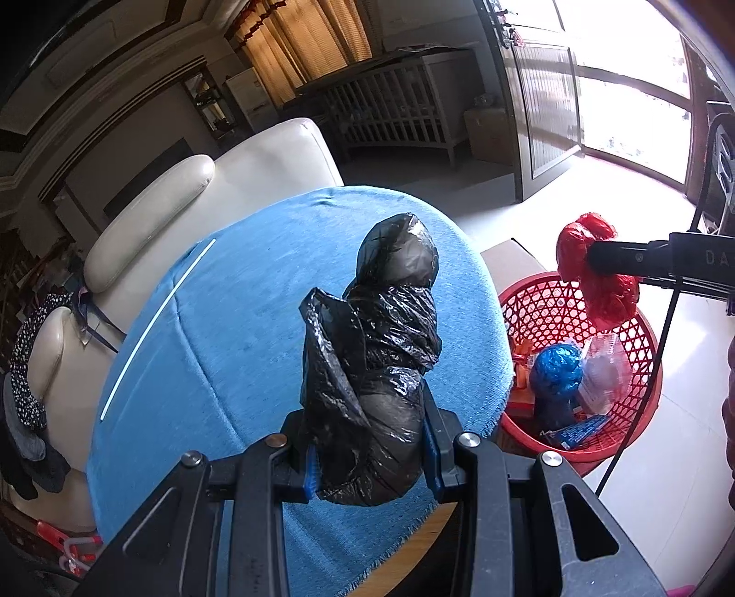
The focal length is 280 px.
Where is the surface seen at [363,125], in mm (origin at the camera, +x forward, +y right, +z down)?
(1989, -35, -1601)

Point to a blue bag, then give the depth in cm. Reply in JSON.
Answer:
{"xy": [556, 372], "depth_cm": 26.7}

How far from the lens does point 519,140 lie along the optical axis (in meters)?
1.037

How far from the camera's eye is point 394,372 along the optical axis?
0.321 feet

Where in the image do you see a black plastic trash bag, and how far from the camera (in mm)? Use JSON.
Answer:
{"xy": [381, 358], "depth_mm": 100}

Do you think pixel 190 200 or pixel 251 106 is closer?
pixel 190 200

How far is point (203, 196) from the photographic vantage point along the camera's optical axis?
2.214ft

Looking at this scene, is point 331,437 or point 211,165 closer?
point 331,437

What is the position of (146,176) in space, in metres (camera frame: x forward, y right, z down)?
(2.934, -3.379, -2.134)

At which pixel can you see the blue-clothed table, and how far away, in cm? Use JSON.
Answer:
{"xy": [239, 331], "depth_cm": 38.9}

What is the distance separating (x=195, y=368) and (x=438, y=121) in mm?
1916

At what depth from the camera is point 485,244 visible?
3.957 feet

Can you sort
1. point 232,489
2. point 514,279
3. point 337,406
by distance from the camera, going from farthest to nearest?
point 514,279, point 337,406, point 232,489

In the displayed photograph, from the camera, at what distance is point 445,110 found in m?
1.423

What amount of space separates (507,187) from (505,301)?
1496mm

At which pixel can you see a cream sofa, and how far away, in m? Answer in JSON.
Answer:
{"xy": [207, 198], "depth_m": 0.685}

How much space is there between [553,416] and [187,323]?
627 mm

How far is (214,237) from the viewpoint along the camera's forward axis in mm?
707

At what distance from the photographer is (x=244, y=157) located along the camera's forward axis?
706 millimetres

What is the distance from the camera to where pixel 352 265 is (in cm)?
38.7

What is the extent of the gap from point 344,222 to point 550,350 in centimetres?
37.8

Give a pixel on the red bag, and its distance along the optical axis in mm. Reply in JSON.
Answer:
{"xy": [597, 280], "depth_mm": 130}

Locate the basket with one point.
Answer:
[648,368]
